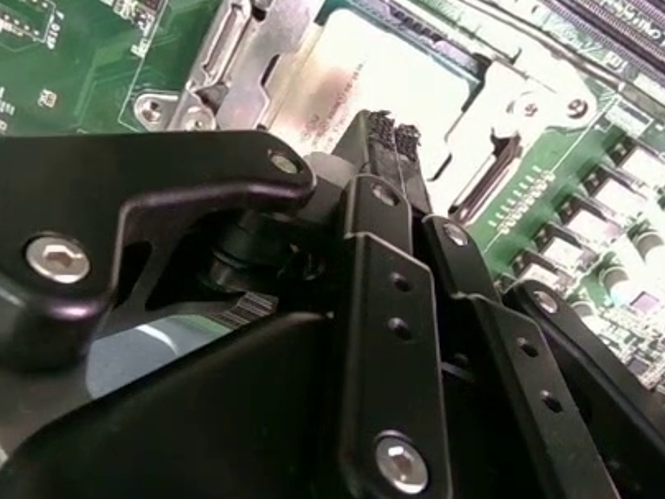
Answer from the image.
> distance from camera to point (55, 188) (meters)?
Estimated at 0.083 meters.
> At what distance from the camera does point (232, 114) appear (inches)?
Estimated at 6.6 inches.
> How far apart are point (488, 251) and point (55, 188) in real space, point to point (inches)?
It comes to 5.4 inches.
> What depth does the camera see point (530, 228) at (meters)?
Maybe 0.189 meters.
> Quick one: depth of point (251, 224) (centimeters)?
Estimated at 11.3 centimeters.
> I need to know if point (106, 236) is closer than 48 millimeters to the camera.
no
